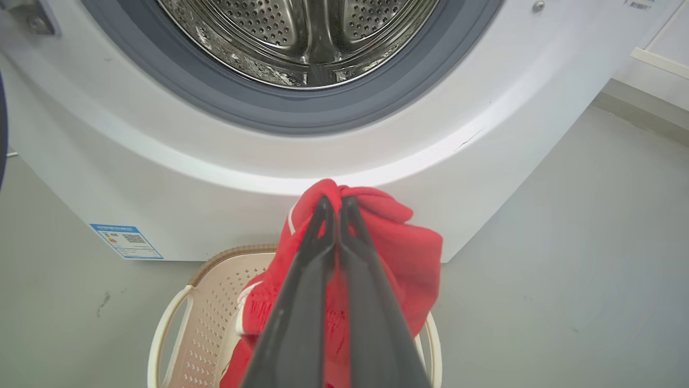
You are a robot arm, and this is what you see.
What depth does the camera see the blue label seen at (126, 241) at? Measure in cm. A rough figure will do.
41
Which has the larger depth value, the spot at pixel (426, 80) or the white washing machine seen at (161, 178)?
white washing machine seen at (161, 178)
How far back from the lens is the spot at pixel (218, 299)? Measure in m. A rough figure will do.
0.38
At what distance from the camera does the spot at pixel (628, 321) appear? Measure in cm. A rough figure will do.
49
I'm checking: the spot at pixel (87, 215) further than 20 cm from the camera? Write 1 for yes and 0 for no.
1
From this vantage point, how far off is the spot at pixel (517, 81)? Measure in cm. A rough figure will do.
25
